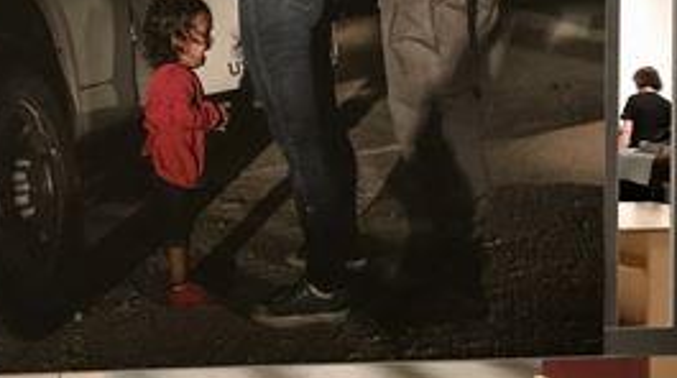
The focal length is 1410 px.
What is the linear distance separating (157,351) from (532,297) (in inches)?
33.6

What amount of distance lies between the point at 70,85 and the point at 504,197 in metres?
0.99

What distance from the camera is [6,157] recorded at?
2.82 metres

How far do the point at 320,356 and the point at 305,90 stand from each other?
0.57m

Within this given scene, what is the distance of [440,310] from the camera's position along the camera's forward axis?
10.3 feet

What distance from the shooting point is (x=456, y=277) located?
10.3 feet

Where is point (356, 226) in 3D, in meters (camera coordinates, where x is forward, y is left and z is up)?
(3.05, -0.04, -0.08)

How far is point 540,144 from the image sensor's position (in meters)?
3.18

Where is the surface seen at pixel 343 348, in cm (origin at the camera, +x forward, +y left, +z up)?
(307, -1, -34)

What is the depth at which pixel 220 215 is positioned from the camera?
116 inches

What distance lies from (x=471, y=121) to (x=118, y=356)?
36.1 inches

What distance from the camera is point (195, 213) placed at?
294 cm

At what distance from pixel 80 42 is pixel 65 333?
605 millimetres

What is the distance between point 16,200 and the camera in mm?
2833

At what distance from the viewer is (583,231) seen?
128 inches

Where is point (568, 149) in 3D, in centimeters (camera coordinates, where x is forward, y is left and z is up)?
(320, -50, 9)

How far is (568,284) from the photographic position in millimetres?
3237

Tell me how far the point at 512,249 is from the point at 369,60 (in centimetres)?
54
